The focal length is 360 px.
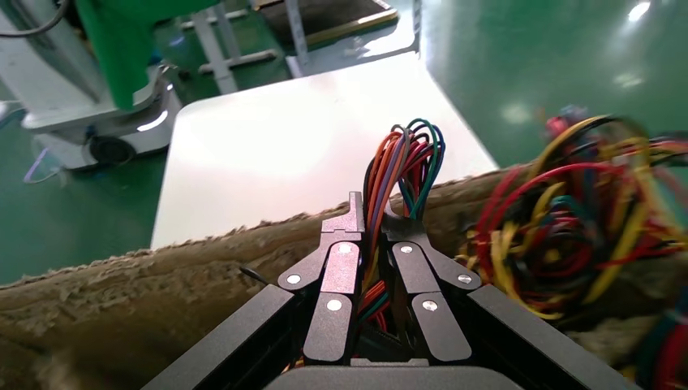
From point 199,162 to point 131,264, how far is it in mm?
541

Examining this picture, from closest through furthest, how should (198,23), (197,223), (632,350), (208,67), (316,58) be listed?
(632,350), (197,223), (198,23), (316,58), (208,67)

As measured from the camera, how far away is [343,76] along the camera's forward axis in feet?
2.742

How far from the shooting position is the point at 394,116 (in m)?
0.710

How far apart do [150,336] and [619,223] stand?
0.940 ft

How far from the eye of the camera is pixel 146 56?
51.08 inches

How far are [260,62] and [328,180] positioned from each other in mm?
1983

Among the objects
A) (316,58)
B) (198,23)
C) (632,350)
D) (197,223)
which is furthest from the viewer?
(316,58)

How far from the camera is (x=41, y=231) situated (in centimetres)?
160.4

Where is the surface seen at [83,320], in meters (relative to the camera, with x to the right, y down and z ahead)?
(-0.162, 0.075, 0.215)

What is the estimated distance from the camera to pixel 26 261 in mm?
1503

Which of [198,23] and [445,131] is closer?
[445,131]

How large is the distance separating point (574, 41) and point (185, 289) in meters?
2.400

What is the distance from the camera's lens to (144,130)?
170.4cm

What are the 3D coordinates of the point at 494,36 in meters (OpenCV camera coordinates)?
(0.878, -0.959, 2.082)

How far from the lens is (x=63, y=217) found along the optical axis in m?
1.650

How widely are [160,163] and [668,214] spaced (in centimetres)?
200.3

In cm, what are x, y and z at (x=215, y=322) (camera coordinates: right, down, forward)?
(-9.0, 8.5, 24.3)

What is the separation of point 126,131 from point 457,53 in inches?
70.92

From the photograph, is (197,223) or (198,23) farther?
(198,23)

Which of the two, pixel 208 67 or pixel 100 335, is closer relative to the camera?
pixel 100 335

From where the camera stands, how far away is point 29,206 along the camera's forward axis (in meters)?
1.720

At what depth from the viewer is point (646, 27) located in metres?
1.946
